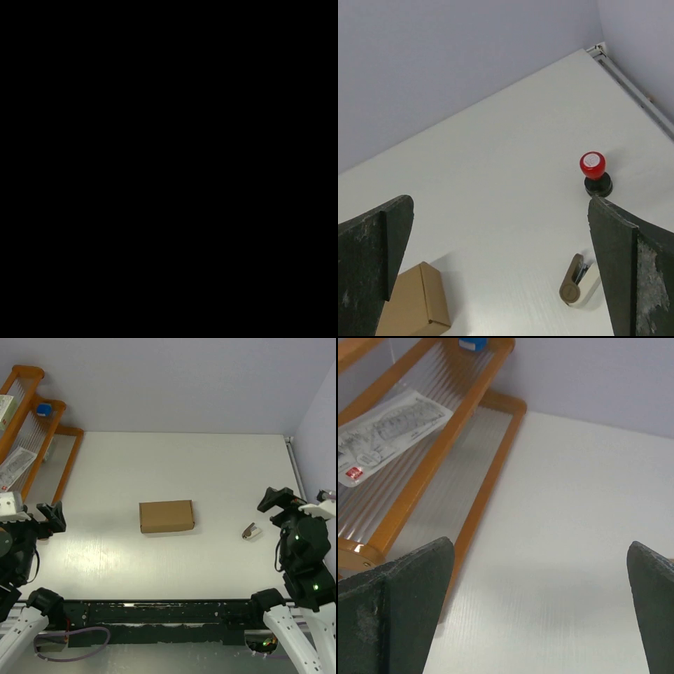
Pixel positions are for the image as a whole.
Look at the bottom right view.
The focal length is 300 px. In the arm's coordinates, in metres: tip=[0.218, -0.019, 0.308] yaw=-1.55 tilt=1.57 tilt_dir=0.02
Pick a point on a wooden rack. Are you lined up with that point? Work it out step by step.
Wooden rack: pixel (422, 479)
Spot straight below the gripper: (498, 668)
Error right in the picture ≈ -0.115 m
Error up in the picture ≈ 0.154 m
Picture right, in the arm's axes = (cos(yaw), sin(yaw)) = (cos(-1.55), sin(-1.55)) = (0.021, -1.000)
Picture up, in the arm's axes = (-sin(yaw), cos(yaw)) = (1.000, 0.021)
Move = error right × picture right + error up × picture up = -0.115 × (0.021, -1.000) + 0.154 × (1.000, 0.021) = (0.152, 0.118) m
New position = tip + move = (0.218, -0.019) + (0.152, 0.118) = (0.370, 0.099) m
Distance to move = √(0.152² + 0.118²) = 0.192 m
Lined up (within 0.02 m)? 0.192 ≥ 0.02, so no
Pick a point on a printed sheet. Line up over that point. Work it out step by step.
Printed sheet: pixel (371, 436)
Spot straight below the gripper: (498, 668)
Error right in the picture ≈ -0.190 m
Error up in the picture ≈ 0.211 m
Picture right, in the arm's axes = (cos(yaw), sin(yaw)) = (cos(-1.55), sin(-1.55)) = (0.021, -1.000)
Picture up, in the arm's axes = (-sin(yaw), cos(yaw)) = (1.000, 0.021)
Move = error right × picture right + error up × picture up = -0.190 × (0.021, -1.000) + 0.211 × (1.000, 0.021) = (0.207, 0.194) m
New position = tip + move = (0.218, -0.019) + (0.207, 0.194) = (0.425, 0.175) m
Distance to move = √(0.207² + 0.194²) = 0.284 m
Lined up already (within 0.02 m)? 0.284 ≥ 0.02, so no
